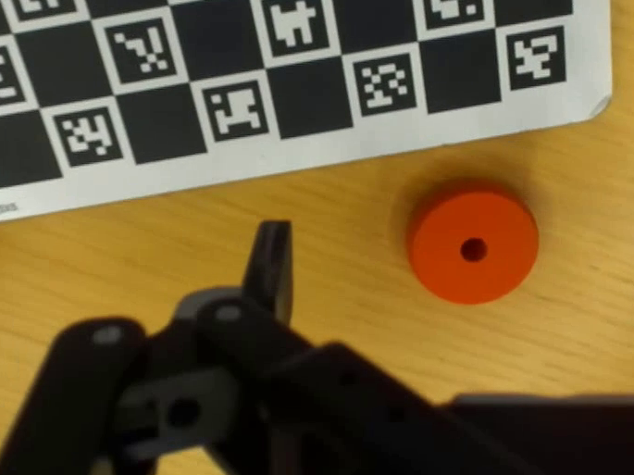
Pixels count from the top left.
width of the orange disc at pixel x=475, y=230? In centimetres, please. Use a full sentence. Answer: The estimated width of the orange disc at pixel x=475, y=230 is 3.7cm.
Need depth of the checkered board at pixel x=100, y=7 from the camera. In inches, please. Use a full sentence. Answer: The camera sees the checkered board at pixel x=100, y=7 at a depth of 6.6in.
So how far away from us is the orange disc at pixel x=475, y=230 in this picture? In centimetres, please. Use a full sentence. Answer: The orange disc at pixel x=475, y=230 lies at roughly 19.1cm from the camera.
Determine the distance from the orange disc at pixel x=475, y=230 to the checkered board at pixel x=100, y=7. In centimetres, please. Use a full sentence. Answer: As the crow flies, the orange disc at pixel x=475, y=230 to the checkered board at pixel x=100, y=7 is 11.5cm.
